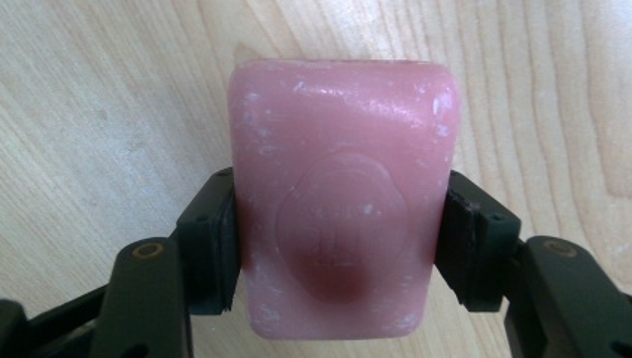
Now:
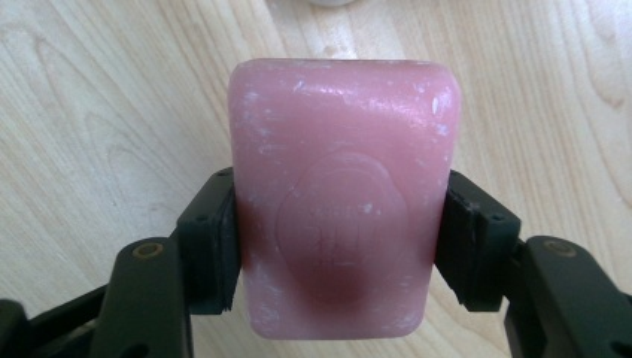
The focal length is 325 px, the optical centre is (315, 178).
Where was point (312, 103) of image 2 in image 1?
moved
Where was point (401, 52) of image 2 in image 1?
out of view
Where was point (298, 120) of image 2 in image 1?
moved
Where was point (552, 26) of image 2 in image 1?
out of view
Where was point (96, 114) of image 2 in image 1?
[248, 44]
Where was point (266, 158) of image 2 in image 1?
moved
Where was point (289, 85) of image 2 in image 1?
moved
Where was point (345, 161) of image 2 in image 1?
moved
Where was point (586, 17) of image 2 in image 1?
out of view
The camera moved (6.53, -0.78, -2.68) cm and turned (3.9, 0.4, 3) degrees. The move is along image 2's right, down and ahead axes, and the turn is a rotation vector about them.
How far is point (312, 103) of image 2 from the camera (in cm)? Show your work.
Same point in image 1: it moved, so can't triangulate
Estimated depth ≈ 6.1 cm
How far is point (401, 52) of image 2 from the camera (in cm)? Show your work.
Same point in image 1: out of view, so can't triangulate
Estimated depth ≈ 13.5 cm
